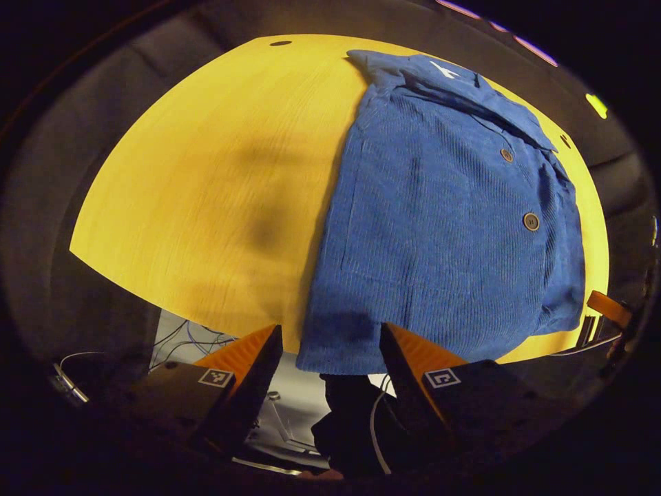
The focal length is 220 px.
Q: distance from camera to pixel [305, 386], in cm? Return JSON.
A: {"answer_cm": 84.1}
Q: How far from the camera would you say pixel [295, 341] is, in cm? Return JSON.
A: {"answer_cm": 16.0}
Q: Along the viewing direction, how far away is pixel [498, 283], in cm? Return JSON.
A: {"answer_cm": 16.3}
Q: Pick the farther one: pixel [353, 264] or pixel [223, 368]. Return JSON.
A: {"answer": "pixel [353, 264]"}
